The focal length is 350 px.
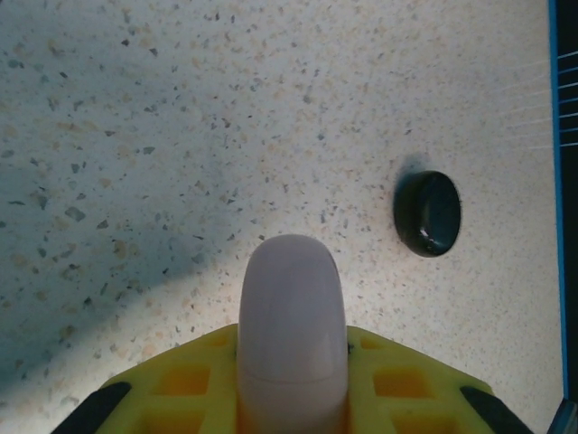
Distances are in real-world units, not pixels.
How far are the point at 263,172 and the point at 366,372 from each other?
3.51 inches

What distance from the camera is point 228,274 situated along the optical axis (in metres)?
0.13

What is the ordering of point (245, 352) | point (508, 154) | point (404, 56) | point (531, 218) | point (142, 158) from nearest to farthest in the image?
point (245, 352) → point (142, 158) → point (404, 56) → point (508, 154) → point (531, 218)

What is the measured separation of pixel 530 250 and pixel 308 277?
0.38 metres

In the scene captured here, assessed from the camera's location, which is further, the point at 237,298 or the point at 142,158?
the point at 237,298

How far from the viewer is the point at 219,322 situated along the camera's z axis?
0.416ft

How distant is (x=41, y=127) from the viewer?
0.301 feet

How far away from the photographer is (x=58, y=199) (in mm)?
94

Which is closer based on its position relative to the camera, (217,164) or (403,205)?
(217,164)

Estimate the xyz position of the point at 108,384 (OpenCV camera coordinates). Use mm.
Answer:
(-33, 30, 63)

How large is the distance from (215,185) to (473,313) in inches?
9.32

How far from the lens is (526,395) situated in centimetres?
35.2

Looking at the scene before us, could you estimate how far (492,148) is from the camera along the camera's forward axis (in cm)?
28.9

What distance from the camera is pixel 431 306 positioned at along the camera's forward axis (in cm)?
22.6

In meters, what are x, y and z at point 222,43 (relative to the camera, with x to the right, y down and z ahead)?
(-0.024, -0.062, 0.126)

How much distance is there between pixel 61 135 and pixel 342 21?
13.4 cm

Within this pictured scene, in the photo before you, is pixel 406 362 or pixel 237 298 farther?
pixel 237 298

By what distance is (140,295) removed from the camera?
0.356ft

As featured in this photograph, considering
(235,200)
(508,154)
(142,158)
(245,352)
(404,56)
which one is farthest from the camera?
(508,154)

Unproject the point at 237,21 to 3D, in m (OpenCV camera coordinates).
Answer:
(-0.019, -0.073, 0.130)

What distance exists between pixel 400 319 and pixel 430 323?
36mm

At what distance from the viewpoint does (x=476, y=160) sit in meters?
0.27
